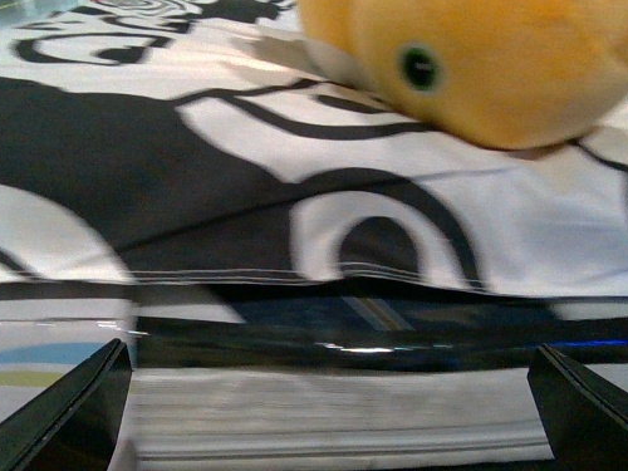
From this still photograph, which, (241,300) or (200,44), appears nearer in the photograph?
(241,300)

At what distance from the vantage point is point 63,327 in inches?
5.96

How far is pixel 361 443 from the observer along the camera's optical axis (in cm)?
19.2

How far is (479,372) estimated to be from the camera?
0.184 meters

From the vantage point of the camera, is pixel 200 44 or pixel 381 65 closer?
pixel 381 65

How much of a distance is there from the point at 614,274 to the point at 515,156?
0.184 ft

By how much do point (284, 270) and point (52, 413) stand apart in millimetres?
101

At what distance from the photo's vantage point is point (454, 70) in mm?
181

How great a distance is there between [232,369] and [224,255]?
0.042m

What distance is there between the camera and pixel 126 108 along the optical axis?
187mm

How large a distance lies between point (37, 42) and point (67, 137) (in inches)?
5.11

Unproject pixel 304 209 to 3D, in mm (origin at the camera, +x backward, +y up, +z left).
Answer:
(-172, 9, 3)

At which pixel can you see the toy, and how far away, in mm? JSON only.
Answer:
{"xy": [485, 35], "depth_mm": 166}

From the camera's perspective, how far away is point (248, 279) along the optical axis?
0.167 metres

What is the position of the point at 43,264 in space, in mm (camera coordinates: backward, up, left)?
(-159, -9, 89)

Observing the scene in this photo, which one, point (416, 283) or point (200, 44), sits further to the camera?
point (200, 44)

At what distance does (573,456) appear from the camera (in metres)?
0.089

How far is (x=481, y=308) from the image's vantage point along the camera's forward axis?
7.44 inches
